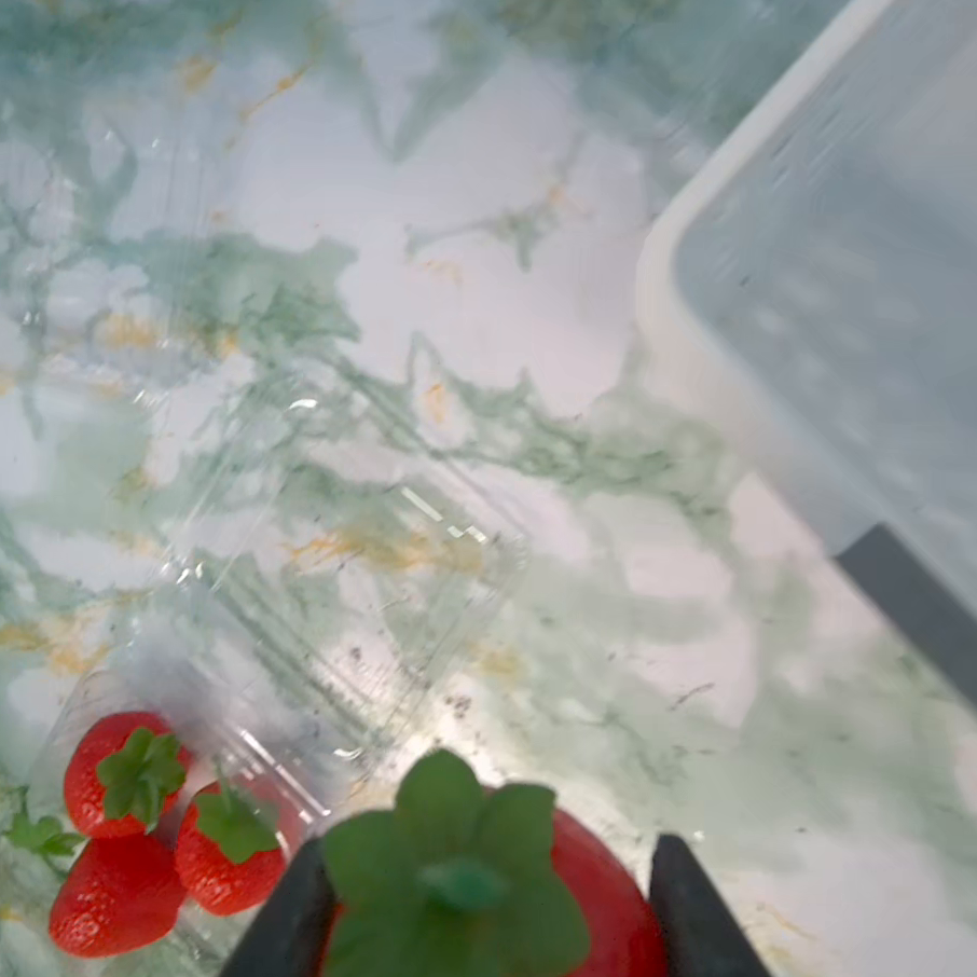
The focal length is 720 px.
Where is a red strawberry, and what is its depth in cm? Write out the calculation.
Position in the image: (129, 761)
Endpoints: (79, 744), (163, 806)
Span in pixels = sqrt((163 - 79)^2 + (806 - 744)^2) = 104 px
True span ≈ 3.6 cm
Depth = focal length * true span / span in pixels = 720 * 3.6 / 104 = 24.9 cm
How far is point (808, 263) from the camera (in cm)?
20.6
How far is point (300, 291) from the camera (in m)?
0.250
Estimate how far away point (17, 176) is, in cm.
28.4
